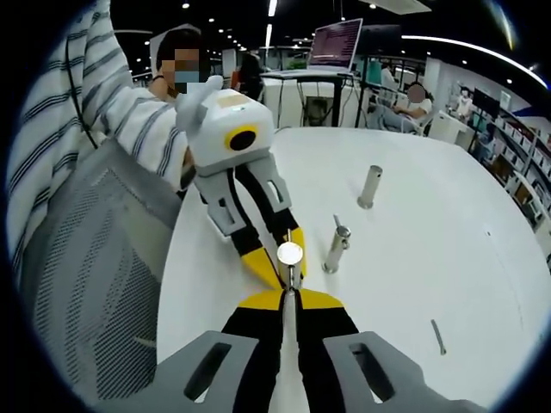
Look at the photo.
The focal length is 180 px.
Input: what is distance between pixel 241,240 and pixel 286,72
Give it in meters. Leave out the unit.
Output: 0.610
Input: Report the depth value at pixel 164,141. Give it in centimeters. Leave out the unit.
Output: 18.1
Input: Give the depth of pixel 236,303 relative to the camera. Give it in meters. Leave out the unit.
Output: 0.162
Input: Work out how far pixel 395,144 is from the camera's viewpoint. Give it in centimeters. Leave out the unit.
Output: 44.9
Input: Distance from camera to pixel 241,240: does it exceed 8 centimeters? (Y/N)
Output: Y.
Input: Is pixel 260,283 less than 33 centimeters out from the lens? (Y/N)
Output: Y.
